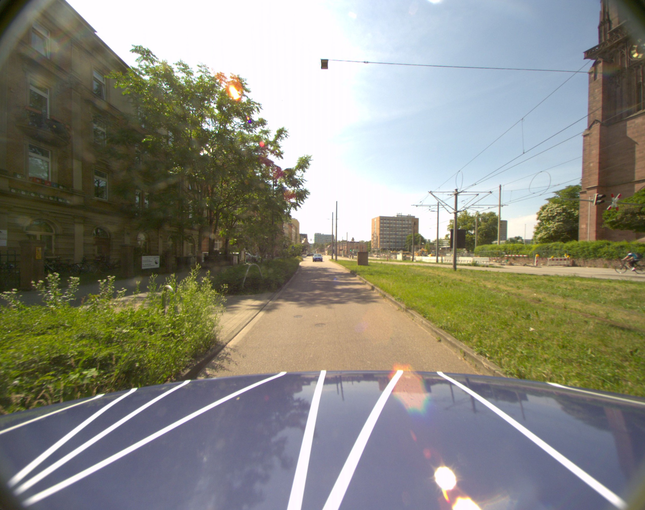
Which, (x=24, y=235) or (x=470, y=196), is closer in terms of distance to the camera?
(x=24, y=235)

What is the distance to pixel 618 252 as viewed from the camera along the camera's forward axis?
22.6 meters

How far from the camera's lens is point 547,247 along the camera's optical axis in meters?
29.7

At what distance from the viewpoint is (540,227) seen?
51.2 metres

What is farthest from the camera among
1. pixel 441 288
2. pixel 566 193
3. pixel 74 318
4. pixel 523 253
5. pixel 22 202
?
pixel 566 193

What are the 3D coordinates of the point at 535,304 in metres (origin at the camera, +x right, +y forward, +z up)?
(6.99, 7.48, -1.54)

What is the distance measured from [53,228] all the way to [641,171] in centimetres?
6201

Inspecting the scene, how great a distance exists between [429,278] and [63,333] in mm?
15897

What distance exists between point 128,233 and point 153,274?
6333 millimetres

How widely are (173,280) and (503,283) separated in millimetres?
18451

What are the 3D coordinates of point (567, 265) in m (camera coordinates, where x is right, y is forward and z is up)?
(28.93, 26.85, -0.92)

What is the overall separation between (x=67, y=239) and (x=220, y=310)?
17197 millimetres

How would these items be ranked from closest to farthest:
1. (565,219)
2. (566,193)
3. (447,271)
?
(447,271) < (565,219) < (566,193)

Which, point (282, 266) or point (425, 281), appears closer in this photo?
point (425, 281)

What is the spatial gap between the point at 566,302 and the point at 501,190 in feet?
134

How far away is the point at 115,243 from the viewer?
17.4m

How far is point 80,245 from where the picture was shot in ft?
48.1

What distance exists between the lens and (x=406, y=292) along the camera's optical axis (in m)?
8.76

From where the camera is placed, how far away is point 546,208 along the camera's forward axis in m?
51.7

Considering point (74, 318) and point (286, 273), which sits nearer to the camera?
point (74, 318)

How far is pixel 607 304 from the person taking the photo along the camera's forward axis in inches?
306

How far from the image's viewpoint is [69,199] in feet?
46.4

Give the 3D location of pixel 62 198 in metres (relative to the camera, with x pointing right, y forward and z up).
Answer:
(-15.89, 13.78, 3.56)
